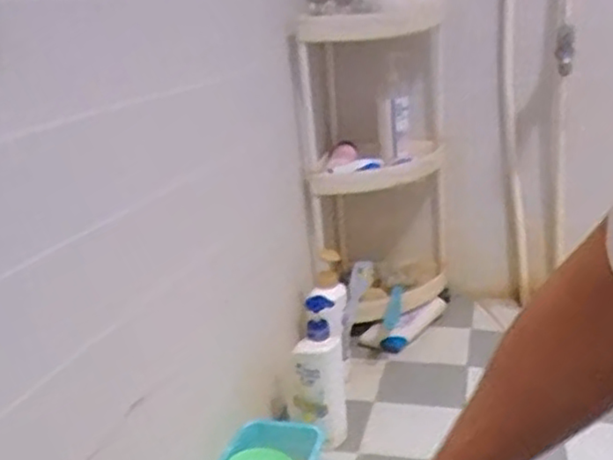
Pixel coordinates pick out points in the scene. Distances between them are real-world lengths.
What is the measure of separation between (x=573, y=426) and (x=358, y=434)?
67.6 cm

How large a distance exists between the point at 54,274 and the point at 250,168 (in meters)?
0.526

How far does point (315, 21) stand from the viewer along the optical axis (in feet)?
4.040

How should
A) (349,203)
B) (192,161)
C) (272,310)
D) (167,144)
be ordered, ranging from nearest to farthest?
(167,144)
(192,161)
(272,310)
(349,203)

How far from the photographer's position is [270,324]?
1157 mm

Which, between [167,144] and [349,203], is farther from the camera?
[349,203]

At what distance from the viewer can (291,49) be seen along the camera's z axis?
1.242 metres

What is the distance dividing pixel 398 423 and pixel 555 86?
74.9cm

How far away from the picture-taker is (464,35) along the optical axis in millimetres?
1424

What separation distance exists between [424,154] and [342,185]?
20.4 centimetres

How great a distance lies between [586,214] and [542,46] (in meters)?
0.365

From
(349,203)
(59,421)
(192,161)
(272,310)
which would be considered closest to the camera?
(59,421)

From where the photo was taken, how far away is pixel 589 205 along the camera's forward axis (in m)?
1.475

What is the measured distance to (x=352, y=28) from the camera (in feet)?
4.183

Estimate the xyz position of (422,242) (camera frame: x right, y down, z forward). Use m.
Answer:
(0.267, 0.030, 1.594)

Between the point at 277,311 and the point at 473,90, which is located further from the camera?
the point at 473,90

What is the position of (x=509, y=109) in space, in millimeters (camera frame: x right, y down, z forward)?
(421, -249, 1452)

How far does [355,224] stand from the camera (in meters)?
1.550

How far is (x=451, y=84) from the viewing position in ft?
4.756

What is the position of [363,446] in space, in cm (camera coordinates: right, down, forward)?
(9.2, 35.0, 109.6)

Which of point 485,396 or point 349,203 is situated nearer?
point 485,396

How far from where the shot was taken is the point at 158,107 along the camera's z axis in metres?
0.745

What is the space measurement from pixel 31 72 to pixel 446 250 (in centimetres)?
110.3
